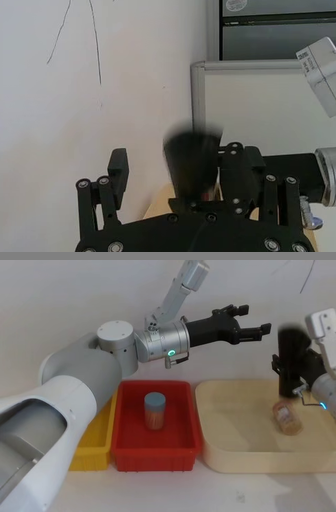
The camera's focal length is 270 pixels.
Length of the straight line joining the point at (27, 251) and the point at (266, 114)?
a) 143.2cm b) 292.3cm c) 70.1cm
c
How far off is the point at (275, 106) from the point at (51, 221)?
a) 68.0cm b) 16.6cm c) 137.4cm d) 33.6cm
a
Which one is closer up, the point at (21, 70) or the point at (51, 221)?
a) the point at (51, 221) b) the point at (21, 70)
b
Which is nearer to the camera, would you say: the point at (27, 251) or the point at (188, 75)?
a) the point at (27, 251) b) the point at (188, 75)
a
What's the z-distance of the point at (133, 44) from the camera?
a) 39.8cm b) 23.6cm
a
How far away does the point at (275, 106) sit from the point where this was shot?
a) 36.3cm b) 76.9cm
b
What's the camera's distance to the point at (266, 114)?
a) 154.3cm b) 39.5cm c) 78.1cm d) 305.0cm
c
